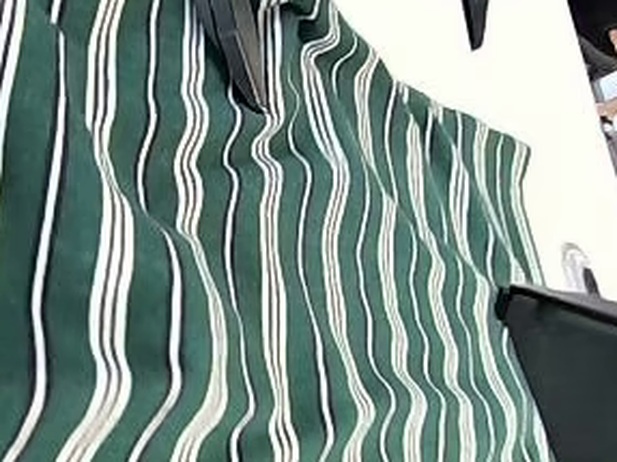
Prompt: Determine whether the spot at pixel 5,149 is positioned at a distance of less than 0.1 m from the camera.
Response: No.

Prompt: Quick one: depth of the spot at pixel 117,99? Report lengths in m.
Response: 0.202 m.

